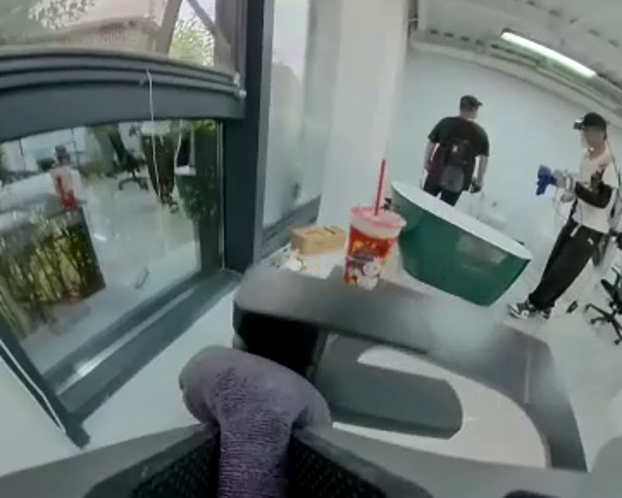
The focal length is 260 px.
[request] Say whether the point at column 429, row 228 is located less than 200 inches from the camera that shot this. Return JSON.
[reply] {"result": true}
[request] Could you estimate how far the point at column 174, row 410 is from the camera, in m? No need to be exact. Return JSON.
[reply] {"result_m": 0.47}
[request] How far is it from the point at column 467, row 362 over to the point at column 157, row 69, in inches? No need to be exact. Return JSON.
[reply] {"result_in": 29}
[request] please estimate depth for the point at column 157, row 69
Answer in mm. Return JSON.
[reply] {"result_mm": 410}
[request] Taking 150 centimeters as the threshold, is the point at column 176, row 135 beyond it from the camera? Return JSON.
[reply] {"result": false}
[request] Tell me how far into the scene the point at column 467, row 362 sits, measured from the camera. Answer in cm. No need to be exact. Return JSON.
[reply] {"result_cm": 37}
